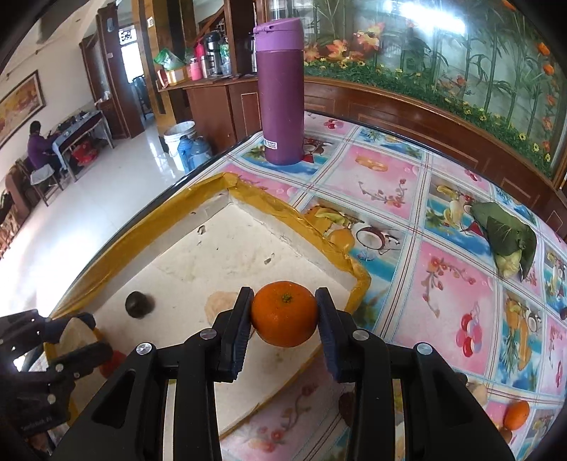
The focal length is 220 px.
How far back from the lens is the spot at pixel column 453, row 345 (centimetres)?
13.7
Say the depth of the spot at pixel column 257, row 248. In centimetres, please.
21.4
How far is the spot at pixel column 342, row 333 from where the picture was taken (centimetres)?
7.9
